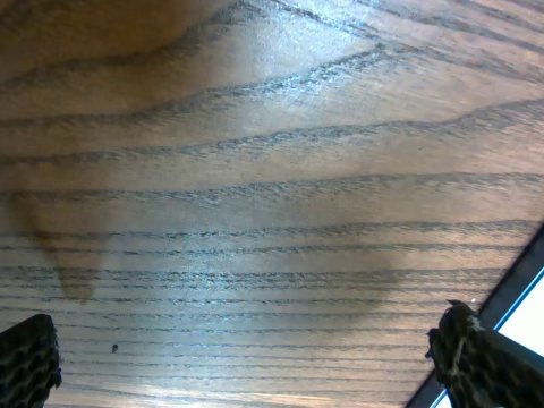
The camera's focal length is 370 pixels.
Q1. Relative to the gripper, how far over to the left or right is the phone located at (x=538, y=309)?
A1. 4 inches to the right

